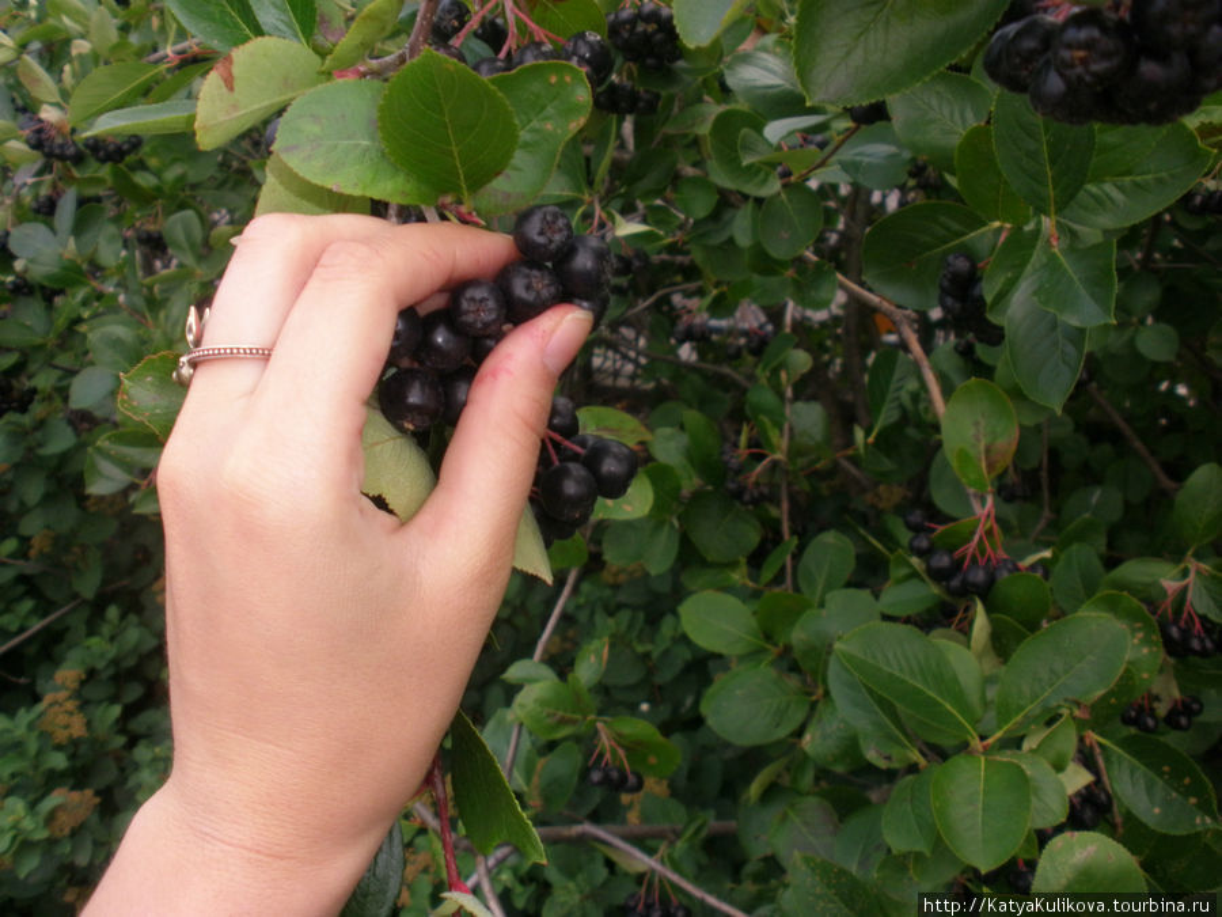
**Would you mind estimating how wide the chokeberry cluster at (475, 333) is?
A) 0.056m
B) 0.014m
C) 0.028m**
A

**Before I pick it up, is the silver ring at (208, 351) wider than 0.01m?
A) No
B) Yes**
B

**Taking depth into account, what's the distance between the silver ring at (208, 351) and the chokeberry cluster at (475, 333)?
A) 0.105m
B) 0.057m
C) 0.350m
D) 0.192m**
B

